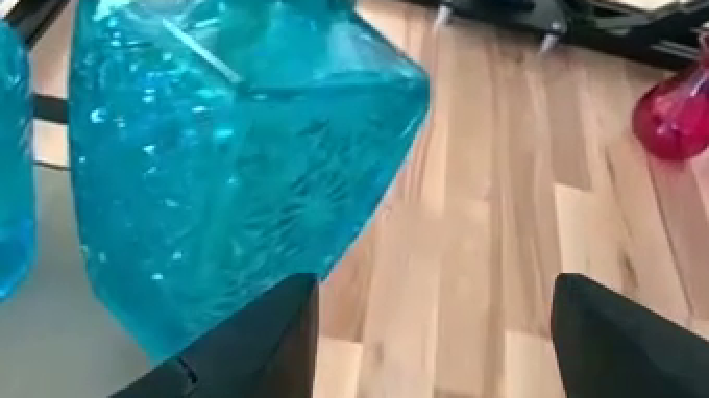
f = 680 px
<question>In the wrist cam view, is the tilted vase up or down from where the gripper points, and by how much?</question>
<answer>About 16 millimeters up.</answer>
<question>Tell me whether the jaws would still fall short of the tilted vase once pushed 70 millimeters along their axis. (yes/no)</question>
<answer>no</answer>
